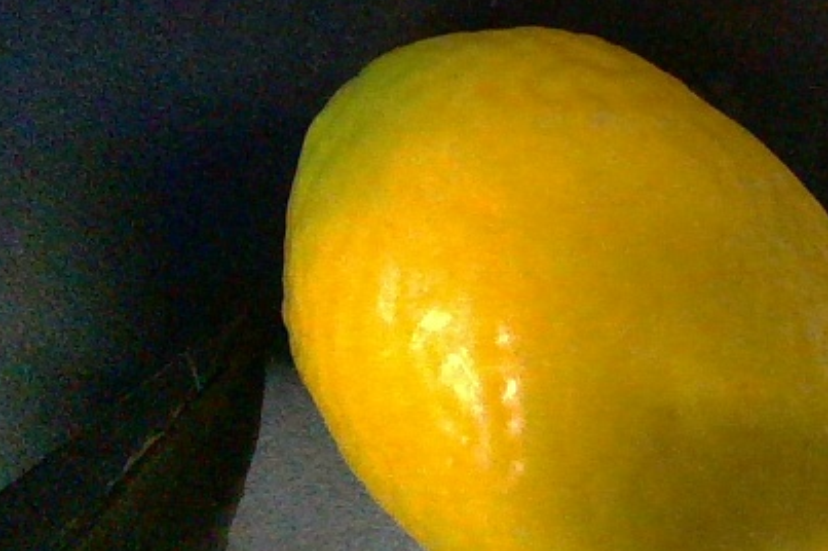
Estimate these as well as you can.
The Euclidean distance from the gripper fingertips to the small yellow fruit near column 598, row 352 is 0.03 meters.
